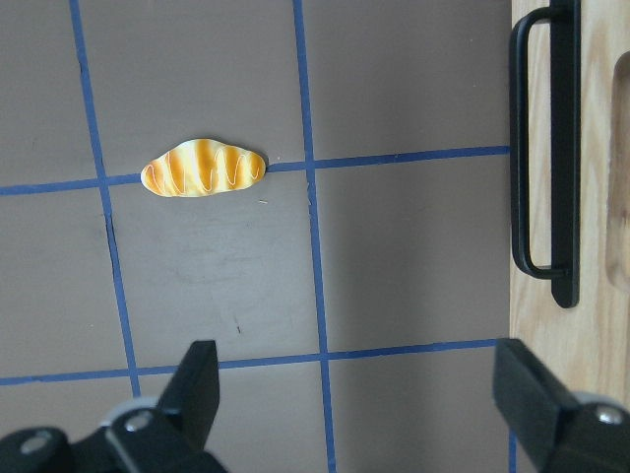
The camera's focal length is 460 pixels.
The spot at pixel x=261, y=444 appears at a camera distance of 60.0 cm.
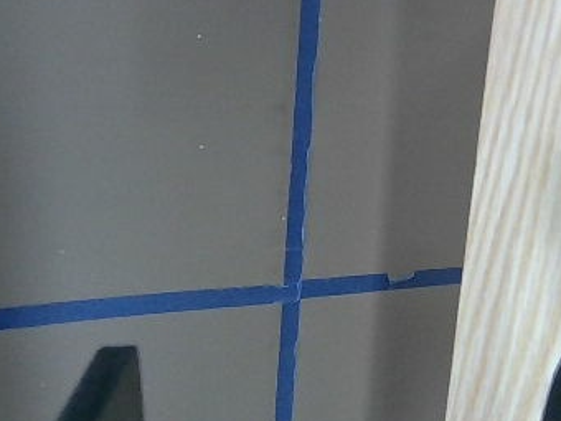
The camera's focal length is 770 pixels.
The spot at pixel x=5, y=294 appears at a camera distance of 33.6 cm.
